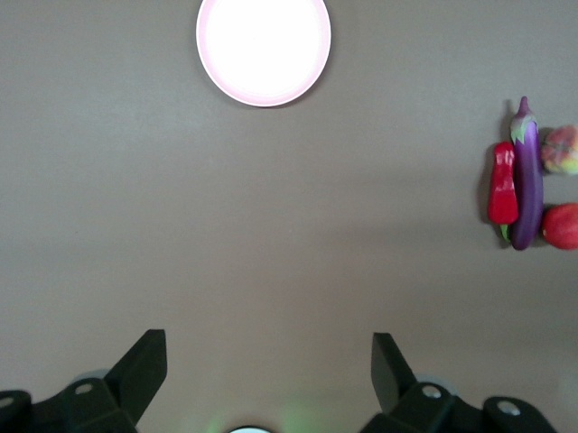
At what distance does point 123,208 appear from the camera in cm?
59.0

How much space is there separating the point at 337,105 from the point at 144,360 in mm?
508

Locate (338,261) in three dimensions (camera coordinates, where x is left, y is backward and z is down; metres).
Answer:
(-0.082, -0.619, 0.072)

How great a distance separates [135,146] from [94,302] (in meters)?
0.29

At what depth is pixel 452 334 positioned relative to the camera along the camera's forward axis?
2.155 feet

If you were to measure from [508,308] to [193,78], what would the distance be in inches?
27.04

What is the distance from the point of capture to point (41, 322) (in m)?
0.63

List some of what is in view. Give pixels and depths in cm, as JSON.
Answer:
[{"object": "pink plate", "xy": [265, 45], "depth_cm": 53.2}]

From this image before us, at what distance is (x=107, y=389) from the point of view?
10.5 cm

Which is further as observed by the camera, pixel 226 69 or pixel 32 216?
pixel 32 216

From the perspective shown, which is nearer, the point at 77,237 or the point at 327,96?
the point at 327,96

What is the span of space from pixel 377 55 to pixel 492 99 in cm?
20.2

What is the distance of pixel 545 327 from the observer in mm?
659

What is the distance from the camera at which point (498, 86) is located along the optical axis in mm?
558

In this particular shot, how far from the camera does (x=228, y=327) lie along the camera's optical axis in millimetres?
644

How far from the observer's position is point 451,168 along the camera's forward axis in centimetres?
58.7

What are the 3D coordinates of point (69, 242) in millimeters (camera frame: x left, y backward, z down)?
(385, -600, 38)

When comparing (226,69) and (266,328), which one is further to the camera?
(266,328)
